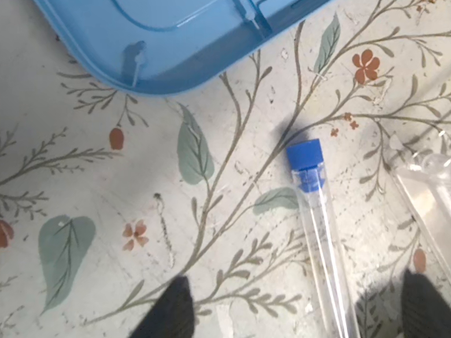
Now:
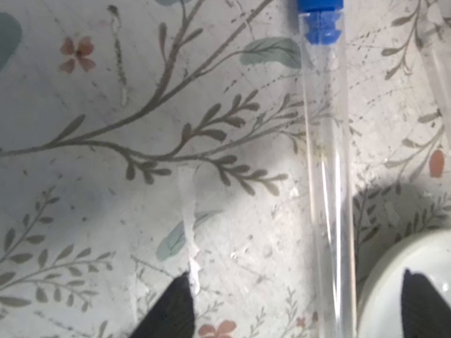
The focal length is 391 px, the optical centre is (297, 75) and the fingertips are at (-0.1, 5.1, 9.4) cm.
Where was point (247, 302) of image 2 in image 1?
out of view
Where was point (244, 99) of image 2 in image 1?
[259, 241]
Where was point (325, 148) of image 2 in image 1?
[327, 267]
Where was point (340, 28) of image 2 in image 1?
[323, 176]
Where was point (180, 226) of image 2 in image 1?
out of view
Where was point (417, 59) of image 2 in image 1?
[388, 180]
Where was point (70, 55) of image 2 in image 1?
[130, 236]
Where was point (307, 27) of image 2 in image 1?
[299, 181]
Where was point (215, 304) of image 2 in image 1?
out of view
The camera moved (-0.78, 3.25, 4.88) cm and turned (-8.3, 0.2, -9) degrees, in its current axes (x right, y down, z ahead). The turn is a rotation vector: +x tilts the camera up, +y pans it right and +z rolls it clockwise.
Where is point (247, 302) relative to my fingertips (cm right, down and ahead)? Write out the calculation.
Same point in image 1: out of view, so can't triangulate
Estimated depth: about 14.0 cm
Right of the camera: about -1.8 cm
Down from the camera: about 7.6 cm
From the fingertips = (right, down, depth) - fingertips = (-1.8, 7.6, 14.0) - (-0.1, 5.1, 9.4) = (-1.7, 2.5, 4.6) cm
Is that point where the fingertips would close? no
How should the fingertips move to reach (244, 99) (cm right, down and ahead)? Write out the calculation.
Same point in image 1: (259, 241)
Lens distortion: small, but non-square pixels can throw off triangulation
Estimated depth: about 13.3 cm
Right of the camera = (x - centre x) * depth / focal length = (244 - 297) * 13.3 / 391 = -1.8 cm
Down from the camera = (y - centre y) * depth / focal length = (99 - 75) * 13.3 / 391 = 0.8 cm
From the fingertips = (right, down, depth) - fingertips = (-1.8, 0.8, 13.3) - (-0.1, 5.1, 9.4) = (-1.7, -4.3, 3.9) cm
Is that point where the fingertips would close? no
